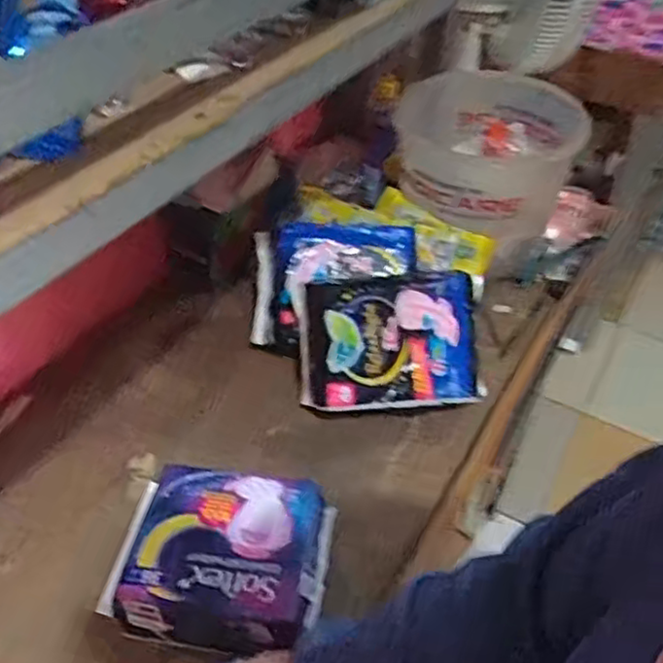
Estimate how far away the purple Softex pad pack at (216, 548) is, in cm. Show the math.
Edges: (119, 550), (325, 583)
True size ≈ 19.4 cm
Size in pixels = √((325 - 119)² + (583 - 550)²) = 209 px
Focal length ≈ 700 px
Depth = focal length × true size / size in pixels = 700 × 19.4 / 209 = 65.0 cm
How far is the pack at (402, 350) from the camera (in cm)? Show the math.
Edges: (299, 341), (475, 341)
True size ≈ 20.4 cm
Size in pixels = 475 - 299 = 176 px
Depth = focal length × true size / size in pixels = 700 × 20.4 / 176 = 81.1 cm
